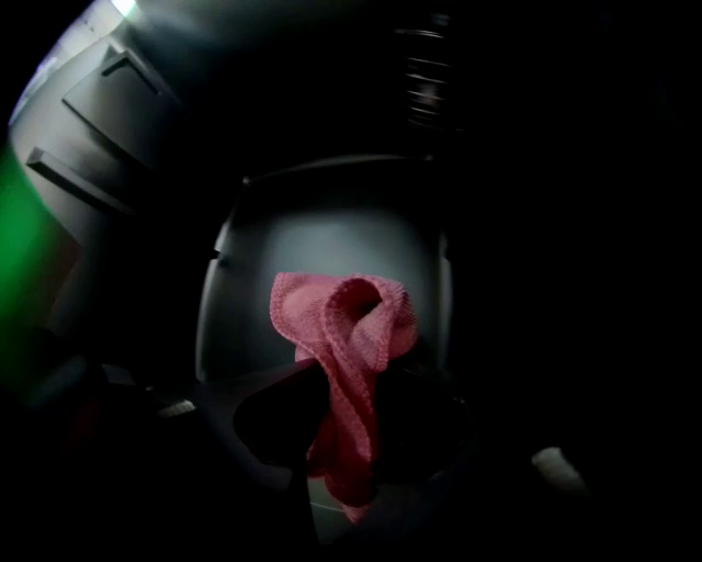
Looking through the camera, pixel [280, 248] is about 17.9 cm away.
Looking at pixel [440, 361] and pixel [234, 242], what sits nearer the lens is pixel [440, 361].
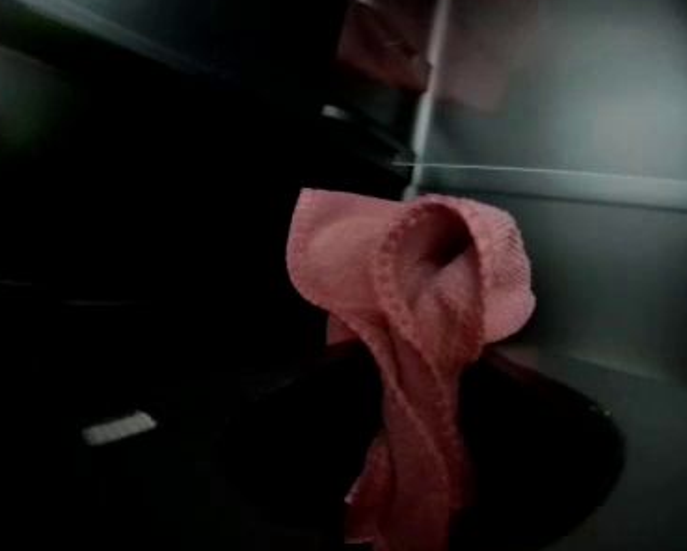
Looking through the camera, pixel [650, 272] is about 10.4 cm away.
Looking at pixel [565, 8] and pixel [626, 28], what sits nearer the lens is pixel [626, 28].
